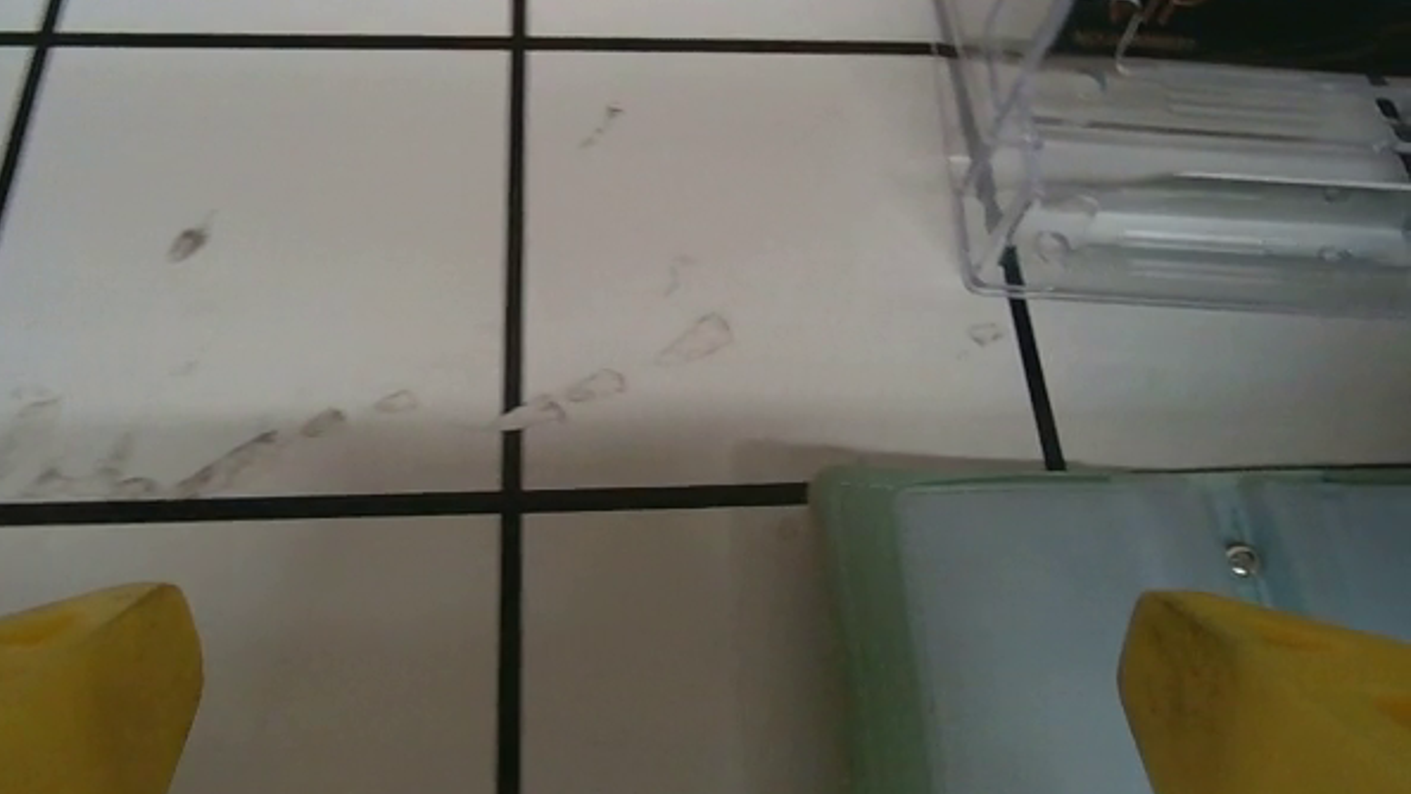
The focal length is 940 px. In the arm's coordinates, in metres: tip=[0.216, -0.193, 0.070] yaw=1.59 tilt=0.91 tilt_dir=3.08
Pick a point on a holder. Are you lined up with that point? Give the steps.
Holder: at (1172, 172)
Going straight down, the gripper lands at: (614, 677)
Error right in the image ≈ 0.120 m
Error up in the image ≈ 0.103 m
Image right, in the arm's axes = (cos(yaw), sin(yaw)) = (cos(1.59), sin(1.59)) = (-0.019, 1.000)
Image up, in the arm's axes = (-sin(yaw), cos(yaw)) = (-1.000, -0.019)
Move = error right × image right + error up × image up = 0.120 × (-0.019, 1.000) + 0.103 × (-1.000, -0.019) = (-0.105, 0.118) m
New position = tip + move = (0.216, -0.193) + (-0.105, 0.118) = (0.111, -0.075) m
Distance to move = √((-0.105)² + 0.118²) = 0.158 m
Lined up (within 0.02 m)? 0.158 ≥ 0.02, so no
